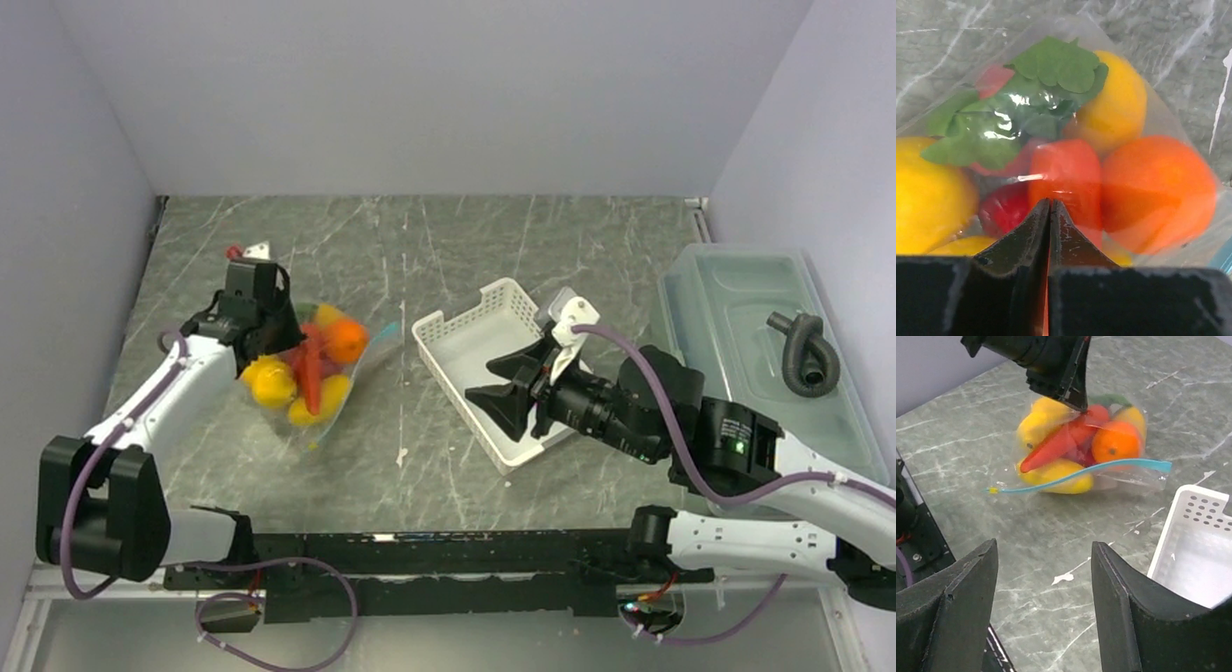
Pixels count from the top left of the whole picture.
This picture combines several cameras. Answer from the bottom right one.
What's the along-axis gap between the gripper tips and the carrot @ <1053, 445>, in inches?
12.7in
